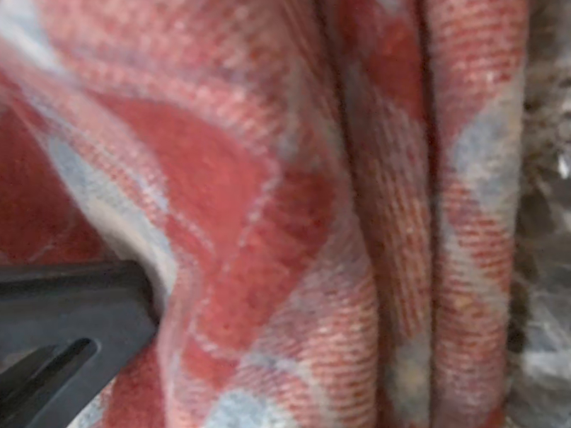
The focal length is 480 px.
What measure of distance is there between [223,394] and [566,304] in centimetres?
7.2

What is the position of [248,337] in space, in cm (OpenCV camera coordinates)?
(-0.6, 2.3, 9.8)

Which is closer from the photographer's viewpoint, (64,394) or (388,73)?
(388,73)

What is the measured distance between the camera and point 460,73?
3.14 inches

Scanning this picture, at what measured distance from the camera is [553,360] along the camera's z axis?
0.08 meters

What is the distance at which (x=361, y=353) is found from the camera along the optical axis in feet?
0.29

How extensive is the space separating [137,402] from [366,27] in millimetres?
133

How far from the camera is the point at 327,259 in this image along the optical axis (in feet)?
0.29

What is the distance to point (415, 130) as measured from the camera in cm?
8.5

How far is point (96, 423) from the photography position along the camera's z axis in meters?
0.18

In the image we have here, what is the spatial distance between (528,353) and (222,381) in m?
0.06

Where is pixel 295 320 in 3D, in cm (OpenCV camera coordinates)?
(0.3, 1.9, 9.2)

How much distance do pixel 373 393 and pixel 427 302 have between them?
0.02 m

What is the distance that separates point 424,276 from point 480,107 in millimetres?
31

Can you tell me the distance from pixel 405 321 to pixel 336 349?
0.048ft

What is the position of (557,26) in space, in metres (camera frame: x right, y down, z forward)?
(0.047, -0.031, 0.076)

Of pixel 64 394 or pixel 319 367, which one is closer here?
pixel 319 367

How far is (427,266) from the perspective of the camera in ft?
0.29

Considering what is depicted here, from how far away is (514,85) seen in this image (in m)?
0.08

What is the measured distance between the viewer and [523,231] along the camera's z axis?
0.08 metres
